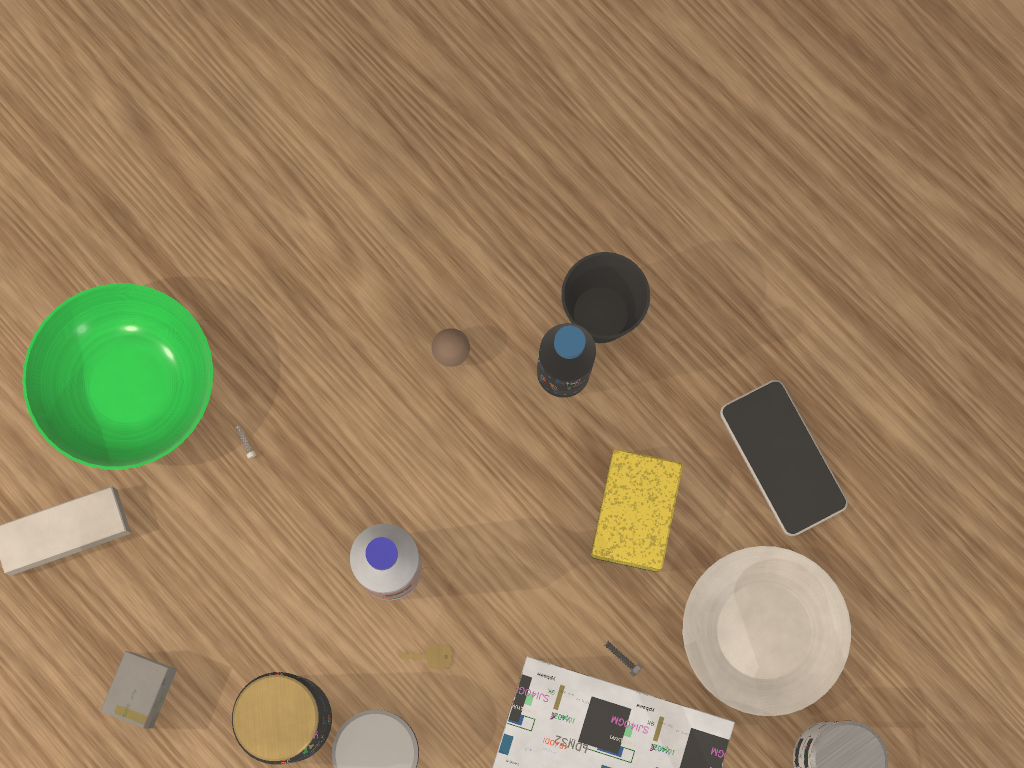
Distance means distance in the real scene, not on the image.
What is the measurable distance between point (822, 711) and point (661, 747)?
185 millimetres

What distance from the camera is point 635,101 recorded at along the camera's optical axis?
6.438 ft

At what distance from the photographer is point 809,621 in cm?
185.7

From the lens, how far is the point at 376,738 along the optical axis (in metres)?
1.798

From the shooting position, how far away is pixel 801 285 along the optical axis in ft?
6.322

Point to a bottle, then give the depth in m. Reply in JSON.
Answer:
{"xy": [565, 360], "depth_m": 1.775}

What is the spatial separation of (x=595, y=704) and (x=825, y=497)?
32.5 cm

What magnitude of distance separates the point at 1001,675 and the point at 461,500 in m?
0.576

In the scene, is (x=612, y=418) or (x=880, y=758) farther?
(x=612, y=418)

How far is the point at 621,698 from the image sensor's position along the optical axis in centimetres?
177.9

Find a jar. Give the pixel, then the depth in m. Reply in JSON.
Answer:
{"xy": [281, 718], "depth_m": 1.706}

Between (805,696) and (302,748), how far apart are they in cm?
50.5

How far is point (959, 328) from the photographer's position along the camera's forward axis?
75.62 inches

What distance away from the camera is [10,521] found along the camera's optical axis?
1.839 metres

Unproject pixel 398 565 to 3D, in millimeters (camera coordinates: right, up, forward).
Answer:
(-108, -172, 1733)

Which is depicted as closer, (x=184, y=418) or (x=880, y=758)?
(x=880, y=758)

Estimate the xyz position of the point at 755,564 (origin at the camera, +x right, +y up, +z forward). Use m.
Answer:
(0.247, -0.183, 1.857)

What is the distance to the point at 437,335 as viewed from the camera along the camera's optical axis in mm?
1880
